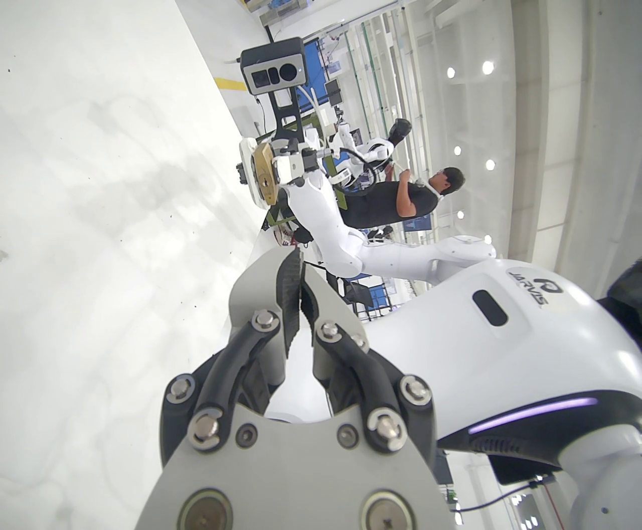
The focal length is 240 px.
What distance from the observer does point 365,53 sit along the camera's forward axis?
4.459m

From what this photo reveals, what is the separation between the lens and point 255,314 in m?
0.089

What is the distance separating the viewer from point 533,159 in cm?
332.8

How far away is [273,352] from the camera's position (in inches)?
3.39

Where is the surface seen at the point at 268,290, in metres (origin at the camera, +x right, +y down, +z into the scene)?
(-0.014, 0.009, 0.096)

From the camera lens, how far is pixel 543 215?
346.3 cm

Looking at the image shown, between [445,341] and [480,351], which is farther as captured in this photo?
[445,341]

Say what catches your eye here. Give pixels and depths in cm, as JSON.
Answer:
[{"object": "padlock", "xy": [264, 173], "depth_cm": 19.2}]

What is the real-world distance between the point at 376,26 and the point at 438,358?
237.25 inches

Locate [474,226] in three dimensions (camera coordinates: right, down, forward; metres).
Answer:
(3.717, -0.906, 5.086)

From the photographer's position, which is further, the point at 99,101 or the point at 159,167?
the point at 159,167

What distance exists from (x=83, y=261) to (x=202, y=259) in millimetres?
179

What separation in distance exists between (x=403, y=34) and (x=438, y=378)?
5.855 m

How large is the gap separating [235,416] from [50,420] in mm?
217

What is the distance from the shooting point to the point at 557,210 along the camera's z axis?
3.378m

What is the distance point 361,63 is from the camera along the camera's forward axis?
4565mm

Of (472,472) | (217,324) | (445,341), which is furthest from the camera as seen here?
(472,472)

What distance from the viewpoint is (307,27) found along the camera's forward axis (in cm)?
431.9
